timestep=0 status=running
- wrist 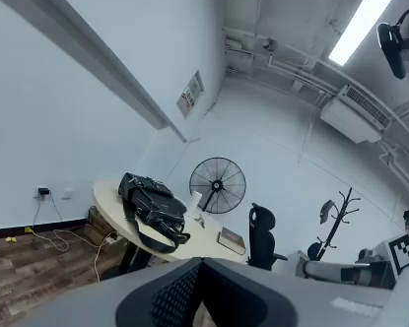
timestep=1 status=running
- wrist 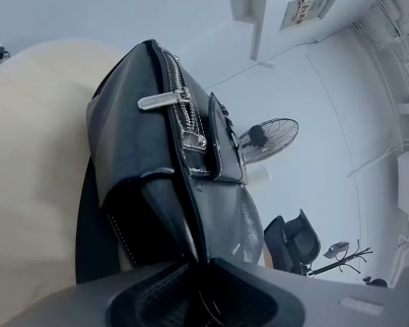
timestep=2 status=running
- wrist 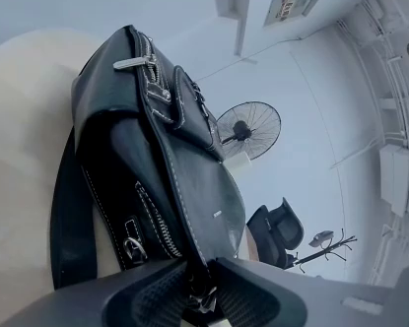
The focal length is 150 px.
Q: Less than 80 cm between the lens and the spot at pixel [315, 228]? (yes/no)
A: No.
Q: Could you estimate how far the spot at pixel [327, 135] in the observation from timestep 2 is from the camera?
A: Somewhere near 160 cm.
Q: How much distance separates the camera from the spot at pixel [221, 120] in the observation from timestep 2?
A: The depth is 147 cm.
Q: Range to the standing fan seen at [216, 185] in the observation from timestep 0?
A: Depth: 196 cm.
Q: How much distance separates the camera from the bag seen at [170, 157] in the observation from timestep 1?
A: I'd estimate 9 cm.
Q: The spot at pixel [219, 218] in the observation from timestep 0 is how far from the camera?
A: About 201 cm.
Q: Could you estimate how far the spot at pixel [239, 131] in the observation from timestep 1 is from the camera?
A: Estimated at 160 cm.
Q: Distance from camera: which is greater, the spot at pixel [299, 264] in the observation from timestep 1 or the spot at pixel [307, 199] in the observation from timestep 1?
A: I'd go with the spot at pixel [307, 199] in the observation from timestep 1.
